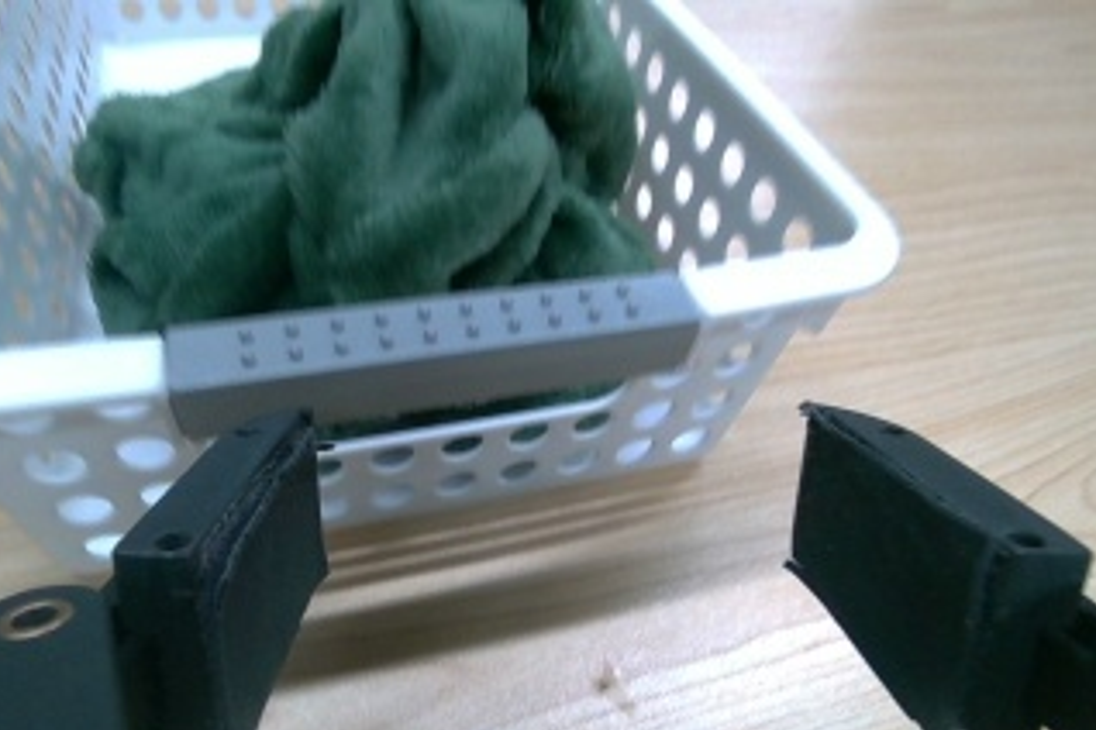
A grasp on the grey handle strip requires a jaw opening of about 1.6 centimeters.
The grey handle strip sits 10.7 centimeters from the camera.
Physically, the grey handle strip is about 8.0 centimeters in length.
The direct distance between the dark green fleecy cloth at (394,163) and the grey handle strip at (356,363) works out to 5.1 centimeters.
